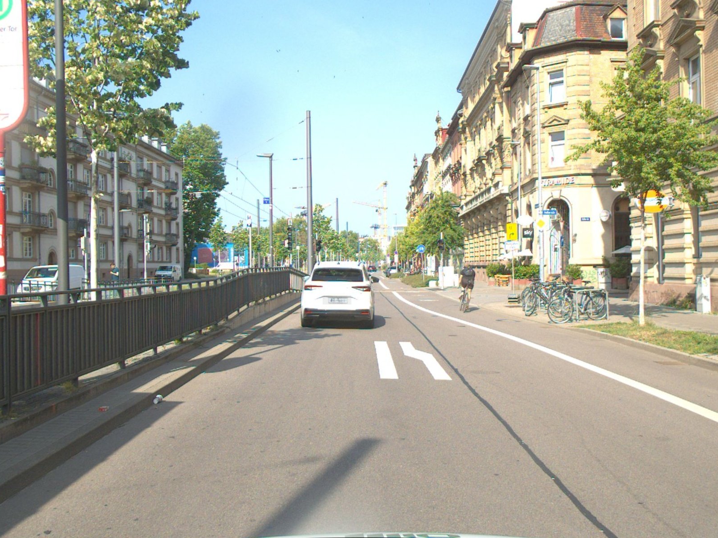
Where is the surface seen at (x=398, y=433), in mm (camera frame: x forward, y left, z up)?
(6649, -364, -1439)

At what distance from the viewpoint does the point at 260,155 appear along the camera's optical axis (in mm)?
24510

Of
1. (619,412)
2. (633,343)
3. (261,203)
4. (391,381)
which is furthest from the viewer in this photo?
(261,203)

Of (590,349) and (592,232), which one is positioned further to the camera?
(592,232)

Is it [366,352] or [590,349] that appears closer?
[366,352]

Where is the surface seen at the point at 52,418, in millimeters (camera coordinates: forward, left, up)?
(6460, 2718, -1268)

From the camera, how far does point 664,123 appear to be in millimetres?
17524

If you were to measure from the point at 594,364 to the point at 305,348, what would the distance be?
5064mm

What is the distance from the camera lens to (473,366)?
1131 cm

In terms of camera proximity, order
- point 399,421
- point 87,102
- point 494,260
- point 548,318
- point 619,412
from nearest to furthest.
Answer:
point 399,421
point 619,412
point 87,102
point 548,318
point 494,260

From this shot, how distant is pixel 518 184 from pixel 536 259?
5862mm

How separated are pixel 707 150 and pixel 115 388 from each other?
15232mm

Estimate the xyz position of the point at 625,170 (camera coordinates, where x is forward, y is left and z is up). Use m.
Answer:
(18.05, -6.67, 2.36)

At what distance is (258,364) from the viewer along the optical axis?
36.6 feet

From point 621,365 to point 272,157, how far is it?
50.9ft

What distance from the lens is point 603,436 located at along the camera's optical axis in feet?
22.2

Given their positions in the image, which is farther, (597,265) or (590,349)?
(597,265)

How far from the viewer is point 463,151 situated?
7482 centimetres

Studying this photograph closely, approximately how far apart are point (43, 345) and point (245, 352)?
20.2ft

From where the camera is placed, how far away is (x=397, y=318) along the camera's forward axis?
68.0 feet

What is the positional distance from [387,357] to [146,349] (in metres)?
4.19

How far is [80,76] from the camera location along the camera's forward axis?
33.9 feet

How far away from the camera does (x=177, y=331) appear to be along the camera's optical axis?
11.4 metres
